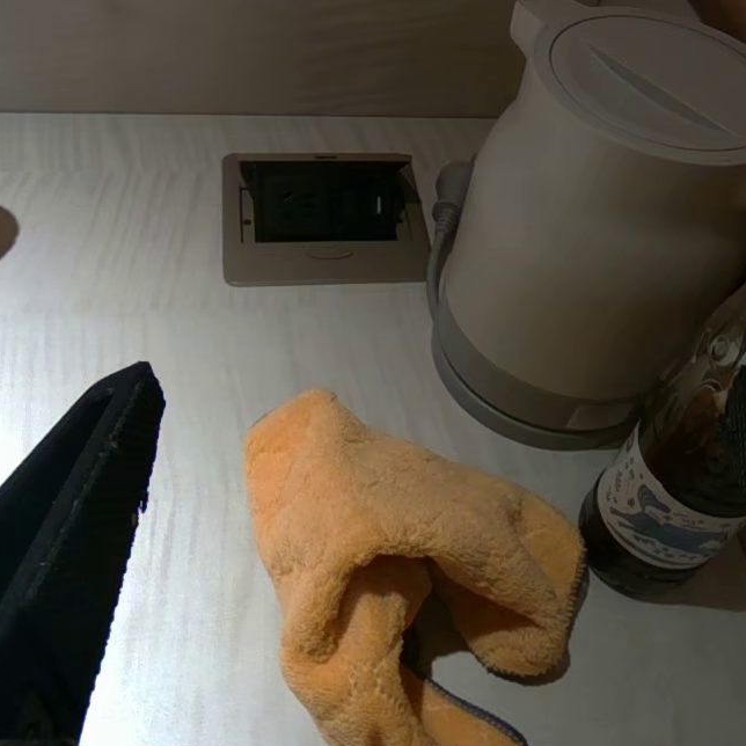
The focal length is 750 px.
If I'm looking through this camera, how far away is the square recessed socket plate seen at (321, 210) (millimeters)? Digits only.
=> 501
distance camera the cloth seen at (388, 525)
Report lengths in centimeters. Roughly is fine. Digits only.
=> 27
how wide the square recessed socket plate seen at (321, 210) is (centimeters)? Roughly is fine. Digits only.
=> 9
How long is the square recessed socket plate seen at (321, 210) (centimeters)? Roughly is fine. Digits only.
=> 14
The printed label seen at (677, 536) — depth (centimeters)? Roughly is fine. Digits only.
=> 32
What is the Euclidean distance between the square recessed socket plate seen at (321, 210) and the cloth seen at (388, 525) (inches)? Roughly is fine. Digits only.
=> 12
